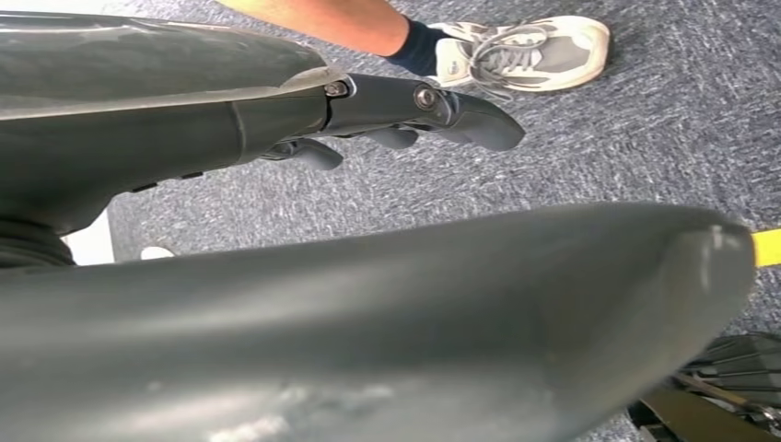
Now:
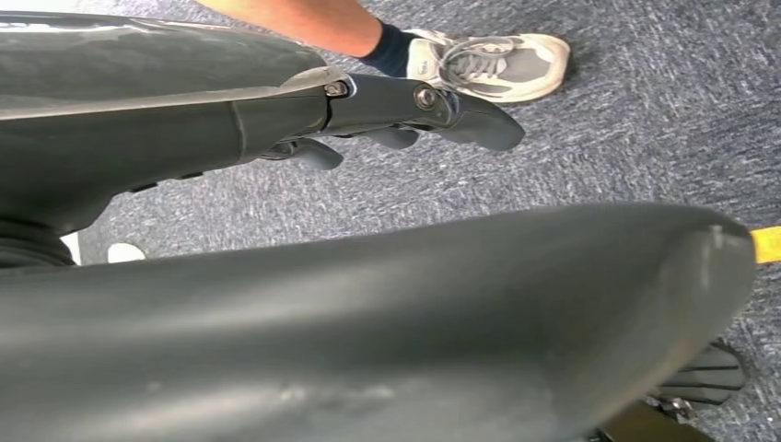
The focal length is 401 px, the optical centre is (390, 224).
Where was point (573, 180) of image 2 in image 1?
[621, 170]
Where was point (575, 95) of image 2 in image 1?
[619, 80]
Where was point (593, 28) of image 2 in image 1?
[637, 7]
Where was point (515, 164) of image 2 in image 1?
[556, 155]
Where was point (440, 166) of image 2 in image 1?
[475, 160]
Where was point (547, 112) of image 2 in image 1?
[589, 100]
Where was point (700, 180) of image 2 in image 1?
[766, 166]
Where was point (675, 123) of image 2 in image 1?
[735, 106]
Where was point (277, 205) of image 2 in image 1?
[307, 205]
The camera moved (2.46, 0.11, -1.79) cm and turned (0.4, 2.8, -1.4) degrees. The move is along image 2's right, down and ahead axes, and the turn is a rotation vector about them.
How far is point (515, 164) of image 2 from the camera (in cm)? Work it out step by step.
Match in image 1: (556, 155)
Lens distortion: small
With the camera's turn undone = (556, 155) rotated by (-0.4, -2.8, 1.4) degrees = (535, 163)
Parallax in x = 535 − 515 = 20 px
Pixels from centre = 535 − 390 = 145 px
Depth = (focal length × move right − pixels from centre × move ahead) ÷ parallax = (401 × 2.46 − 145 × (-1.79)) ÷ 20 = (986.46 − (-259.55)) ÷ 20 = 1246.01 ÷ 20 = 62.3 cm
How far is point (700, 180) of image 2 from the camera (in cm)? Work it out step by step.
Match in image 1: (766, 166)
Lens distortion: small
With the camera's turn undone = (766, 166) rotated by (-0.4, -2.8, 1.4) degrees = (732, 180)
Parallax in x = 732 − 700 = 32 px
Pixels from centre = 732 − 390 = 342 px
Depth = (focal length × move right − pixels from centre × move ahead) ÷ parallax = (401 × 2.46 − 342 × (-1.79)) ÷ 32 = (986.46 − (-612.18)) ÷ 32 = 1598.64 ÷ 32 = 50.0 cm
